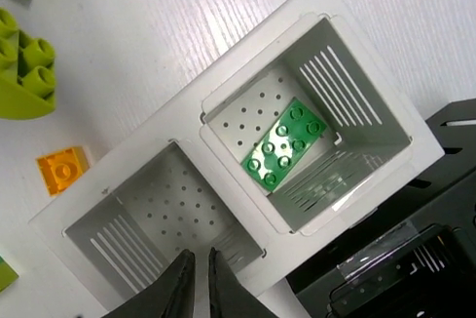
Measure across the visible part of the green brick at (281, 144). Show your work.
Physical size ~ 3.1 cm
Edges: (267, 131), (299, 159)
Size in the image = sqrt((299 - 267)**2 + (159 - 131)**2) = 43 px
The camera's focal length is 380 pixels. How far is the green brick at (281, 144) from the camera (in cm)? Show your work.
Depth = focal length * physical size / size in the image = 380 * 3.1 / 43 = 27.4 cm
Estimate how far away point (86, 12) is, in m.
0.295
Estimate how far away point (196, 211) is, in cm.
30.1
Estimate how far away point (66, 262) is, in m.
0.198
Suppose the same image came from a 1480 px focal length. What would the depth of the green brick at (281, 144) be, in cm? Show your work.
Depth = focal length * physical size / size in the image = 1480 * 3.1 / 43 = 106.7 cm
